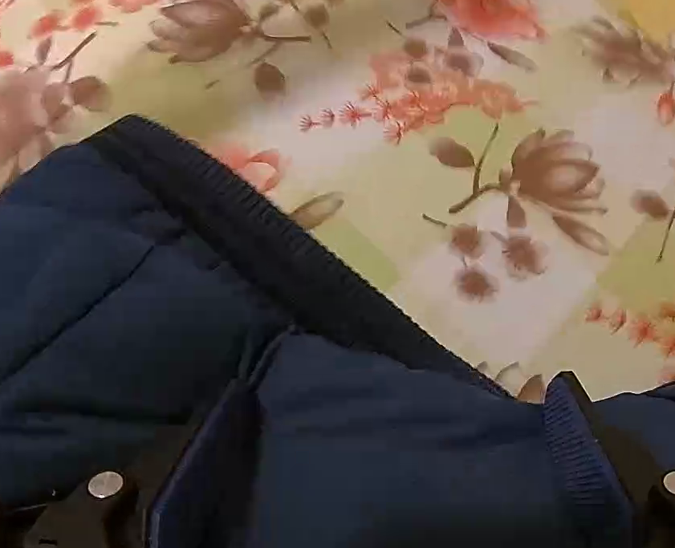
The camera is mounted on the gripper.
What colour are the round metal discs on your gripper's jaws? Silver
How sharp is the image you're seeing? It is a little soft and grainy, but the main shapes and patterns are still clear.
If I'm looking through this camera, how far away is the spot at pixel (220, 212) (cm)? 13.3 cm
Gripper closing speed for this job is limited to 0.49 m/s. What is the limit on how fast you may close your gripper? 0.49 m/s
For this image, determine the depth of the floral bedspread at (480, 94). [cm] 22.3 cm
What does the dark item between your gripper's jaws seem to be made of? It seems to be made of soft, padded fabric with a ribbed knit edge.
